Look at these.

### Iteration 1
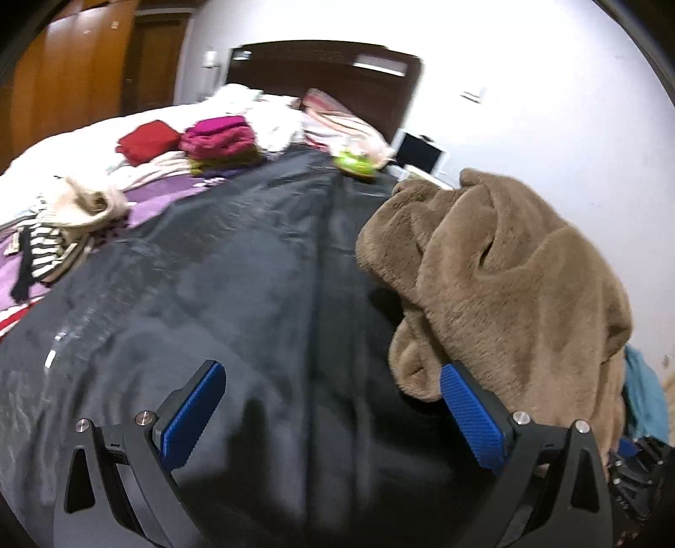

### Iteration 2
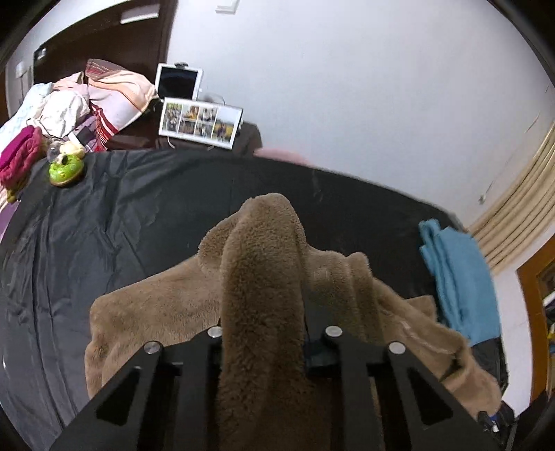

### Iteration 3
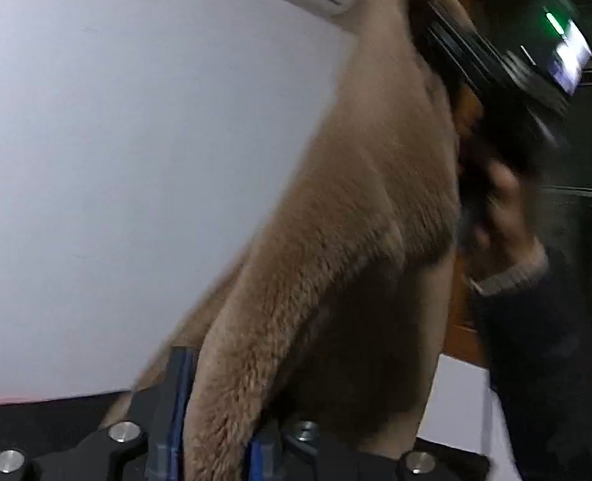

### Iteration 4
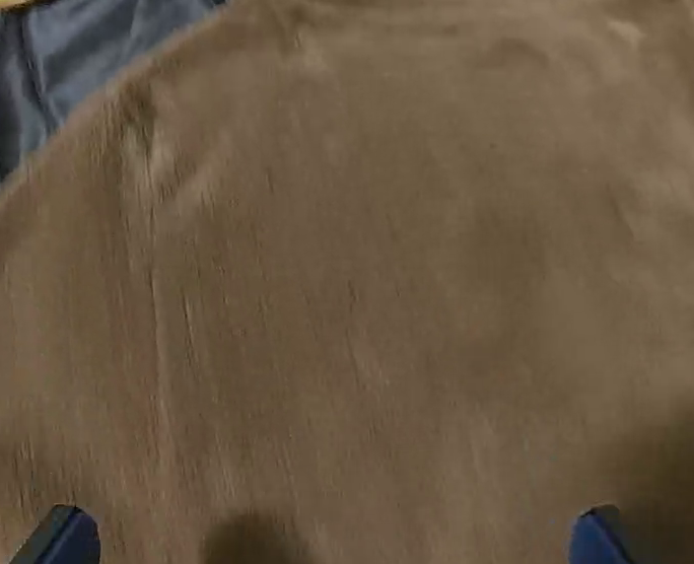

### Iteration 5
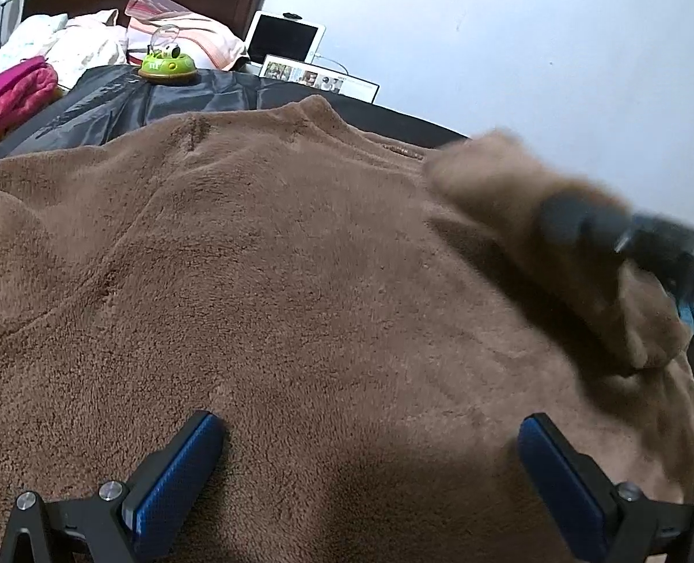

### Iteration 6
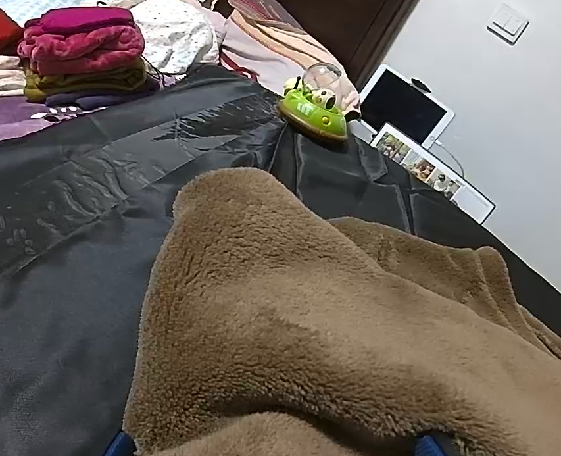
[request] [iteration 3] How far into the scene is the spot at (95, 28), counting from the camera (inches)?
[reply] Somewhere near 38 inches.
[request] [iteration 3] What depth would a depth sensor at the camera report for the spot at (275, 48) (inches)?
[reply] Estimated at 52 inches.
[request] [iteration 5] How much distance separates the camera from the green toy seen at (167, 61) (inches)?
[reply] Approximately 12 inches.
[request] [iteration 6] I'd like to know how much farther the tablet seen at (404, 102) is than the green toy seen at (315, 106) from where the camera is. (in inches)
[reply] by 20 inches
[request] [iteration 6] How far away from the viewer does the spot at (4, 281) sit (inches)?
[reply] Its depth is about 5 inches.
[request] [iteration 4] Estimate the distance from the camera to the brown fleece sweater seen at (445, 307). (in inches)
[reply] About 7 inches from the camera.
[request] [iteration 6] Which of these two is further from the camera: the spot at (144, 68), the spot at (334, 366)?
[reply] That would be the spot at (144, 68).
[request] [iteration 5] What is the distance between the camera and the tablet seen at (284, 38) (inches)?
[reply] 30 inches or so.
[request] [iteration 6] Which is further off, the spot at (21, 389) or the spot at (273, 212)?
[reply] The spot at (273, 212) is the more distant one.
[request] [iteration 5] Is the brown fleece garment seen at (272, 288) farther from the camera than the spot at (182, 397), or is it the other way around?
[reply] The brown fleece garment seen at (272, 288).
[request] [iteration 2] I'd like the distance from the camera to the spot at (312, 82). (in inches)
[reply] Approximately 26 inches.
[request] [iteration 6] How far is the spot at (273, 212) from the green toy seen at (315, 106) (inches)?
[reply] That's roughly 10 inches.
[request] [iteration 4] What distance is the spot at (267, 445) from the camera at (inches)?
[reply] That's 6 inches.
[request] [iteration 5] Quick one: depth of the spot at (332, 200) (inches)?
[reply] Depth: 9 inches.
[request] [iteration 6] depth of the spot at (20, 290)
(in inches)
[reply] I'd say 5 inches.
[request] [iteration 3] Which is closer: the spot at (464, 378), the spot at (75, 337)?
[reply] Pretty sure it's the spot at (75, 337).
